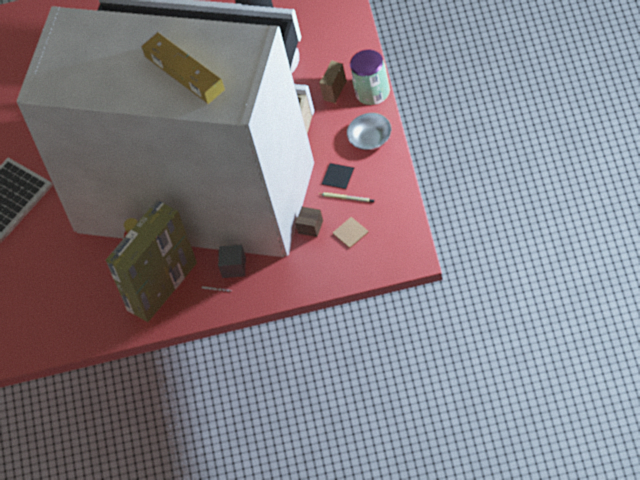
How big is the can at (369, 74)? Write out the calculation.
Actual size ≈ 12.5 cm
Endpoints: (364, 49), (375, 104)
Size in pixels = √((375 − 364)² + (104 − 49)²) = 56 px
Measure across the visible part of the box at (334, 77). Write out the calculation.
Actual size ≈ 9.0 cm
Endpoints: (324, 99), (342, 63)
Size in pixels = √((342 − 324)² + (99 − 63)²) = 40 px
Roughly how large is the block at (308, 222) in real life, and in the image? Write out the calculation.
Actual size ≈ 5.4 cm
Endpoints: (306, 234), (312, 208)
Size in pixels = √((312 − 306)² + (234 − 208)²) = 27 px
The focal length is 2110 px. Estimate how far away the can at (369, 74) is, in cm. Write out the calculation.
Distance from the camera = focal length × actual size / size in pixels = 2110 × 12.5 / 56 = 471.0 cm
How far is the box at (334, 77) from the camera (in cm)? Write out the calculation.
Distance from the camera = focal length × actual size / size in pixels = 2110 × 9.0 / 40 = 474.8 cm
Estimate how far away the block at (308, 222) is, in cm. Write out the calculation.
Distance from the camera = focal length × actual size / size in pixels = 2110 × 5.4 / 27 = 422.0 cm
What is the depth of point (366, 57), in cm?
451.0
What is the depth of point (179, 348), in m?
5.19
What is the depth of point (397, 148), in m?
4.50
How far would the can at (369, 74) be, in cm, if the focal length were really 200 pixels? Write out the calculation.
Distance from the camera = focal length × actual size / size in pixels = 200 × 12.5 / 56 = 44.6 cm
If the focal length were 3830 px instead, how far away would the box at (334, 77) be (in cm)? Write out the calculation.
Distance from the camera = focal length × actual size / size in pixels = 3830 × 9.0 / 40 = 861.8 cm
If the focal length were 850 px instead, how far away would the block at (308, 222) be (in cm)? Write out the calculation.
Distance from the camera = focal length × actual size / size in pixels = 850 × 5.4 / 27 = 170.0 cm
